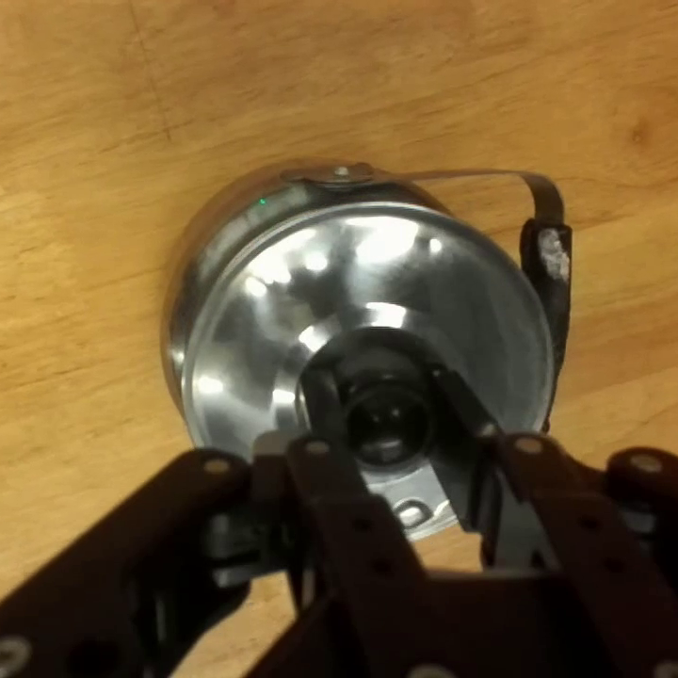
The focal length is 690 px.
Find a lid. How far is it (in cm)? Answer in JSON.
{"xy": [363, 265], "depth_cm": 17.1}
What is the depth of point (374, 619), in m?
0.077
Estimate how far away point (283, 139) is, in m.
0.258
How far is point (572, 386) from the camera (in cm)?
31.1
